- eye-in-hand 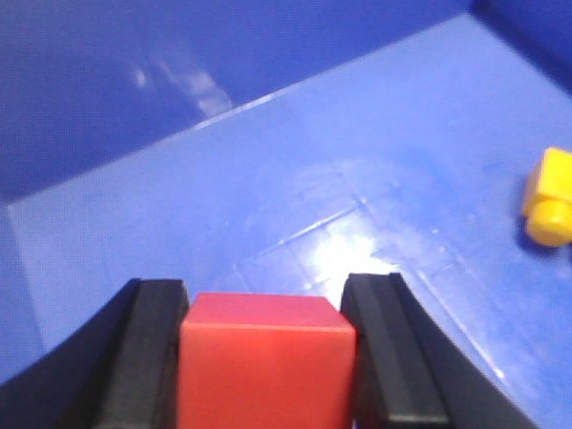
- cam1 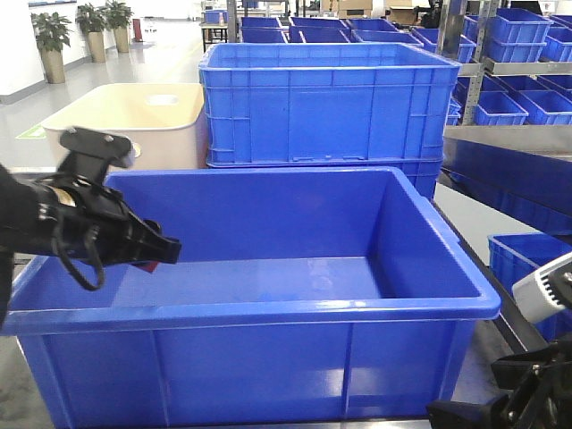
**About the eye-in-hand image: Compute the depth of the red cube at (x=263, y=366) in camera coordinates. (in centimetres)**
Somewhere near 9.5 cm.

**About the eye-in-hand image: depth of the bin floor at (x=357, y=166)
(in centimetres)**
About 35.6 cm.

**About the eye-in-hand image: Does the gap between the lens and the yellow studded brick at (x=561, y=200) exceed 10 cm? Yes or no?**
Yes.

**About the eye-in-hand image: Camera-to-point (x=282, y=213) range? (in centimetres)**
The depth is 33.8 cm.

